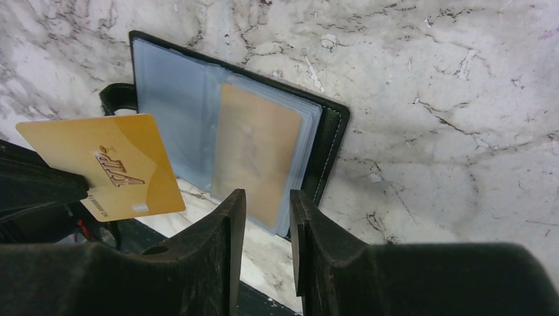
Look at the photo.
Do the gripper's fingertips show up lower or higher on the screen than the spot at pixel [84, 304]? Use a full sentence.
The gripper's fingertips are higher in the image.

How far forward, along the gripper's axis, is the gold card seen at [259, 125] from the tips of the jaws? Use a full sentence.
The forward distance from the fingertips along the approach axis to the gold card seen at [259, 125] is 3.8 centimeters.

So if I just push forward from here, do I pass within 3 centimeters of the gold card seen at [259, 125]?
yep

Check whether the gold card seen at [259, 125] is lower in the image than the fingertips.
Nope.

